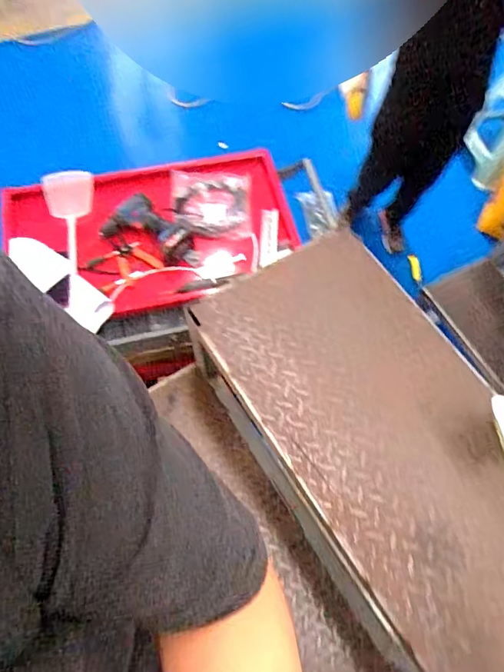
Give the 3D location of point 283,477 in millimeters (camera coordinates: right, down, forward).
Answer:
(74, 327, 1093)

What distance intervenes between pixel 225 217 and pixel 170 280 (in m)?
0.226

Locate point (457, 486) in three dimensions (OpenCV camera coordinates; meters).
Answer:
(0.361, 0.264, 0.832)

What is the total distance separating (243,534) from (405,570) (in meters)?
0.603

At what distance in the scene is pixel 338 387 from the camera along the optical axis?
89.5 cm

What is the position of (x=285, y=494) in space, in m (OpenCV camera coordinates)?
(0.076, 0.362, 1.081)

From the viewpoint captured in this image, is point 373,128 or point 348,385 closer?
point 348,385

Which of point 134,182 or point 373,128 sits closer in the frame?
point 134,182

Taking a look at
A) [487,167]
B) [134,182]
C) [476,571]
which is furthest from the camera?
[487,167]

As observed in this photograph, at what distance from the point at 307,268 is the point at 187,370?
410 millimetres

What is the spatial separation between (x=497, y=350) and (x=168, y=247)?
1.248m

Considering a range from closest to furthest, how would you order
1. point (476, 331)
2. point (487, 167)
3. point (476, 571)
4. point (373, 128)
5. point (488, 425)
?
point (476, 571) → point (488, 425) → point (476, 331) → point (373, 128) → point (487, 167)

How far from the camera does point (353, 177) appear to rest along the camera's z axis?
2383 millimetres

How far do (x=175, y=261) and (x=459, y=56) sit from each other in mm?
1400

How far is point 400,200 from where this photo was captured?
233.4 cm

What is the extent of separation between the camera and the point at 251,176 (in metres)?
1.352

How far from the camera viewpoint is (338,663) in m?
0.968

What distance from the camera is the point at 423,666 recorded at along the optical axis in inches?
27.38

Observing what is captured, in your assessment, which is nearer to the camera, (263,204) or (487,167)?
(263,204)

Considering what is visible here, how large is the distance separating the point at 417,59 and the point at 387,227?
80.9cm

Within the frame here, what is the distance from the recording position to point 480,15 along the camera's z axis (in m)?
1.594

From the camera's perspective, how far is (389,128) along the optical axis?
2.072 m

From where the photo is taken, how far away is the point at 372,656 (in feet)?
3.141
